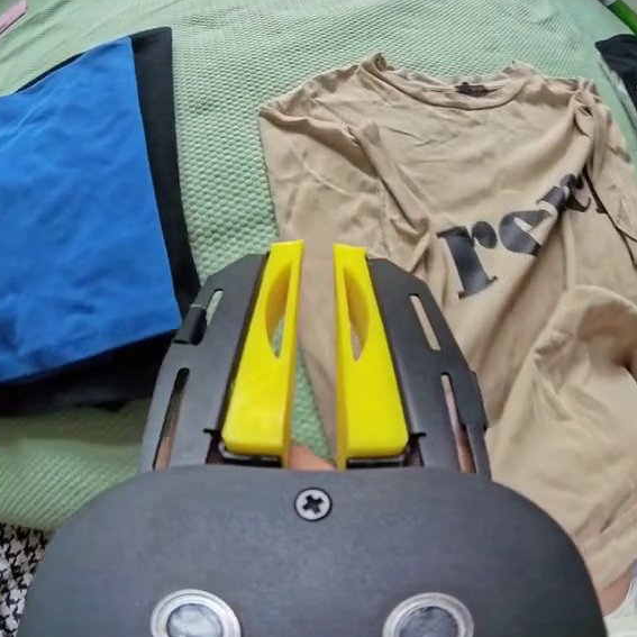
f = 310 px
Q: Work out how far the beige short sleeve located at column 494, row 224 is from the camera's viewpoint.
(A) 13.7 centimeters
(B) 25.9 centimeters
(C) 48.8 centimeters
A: B
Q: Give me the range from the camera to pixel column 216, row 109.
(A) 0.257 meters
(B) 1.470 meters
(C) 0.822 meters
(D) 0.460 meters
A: A
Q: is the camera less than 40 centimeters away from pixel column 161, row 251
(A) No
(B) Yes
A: B
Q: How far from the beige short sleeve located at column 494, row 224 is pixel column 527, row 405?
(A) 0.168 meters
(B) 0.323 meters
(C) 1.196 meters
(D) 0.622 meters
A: A
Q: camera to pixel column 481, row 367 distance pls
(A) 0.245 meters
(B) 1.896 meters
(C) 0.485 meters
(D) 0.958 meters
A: A
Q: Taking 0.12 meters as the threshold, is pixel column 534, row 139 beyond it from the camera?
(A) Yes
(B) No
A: A
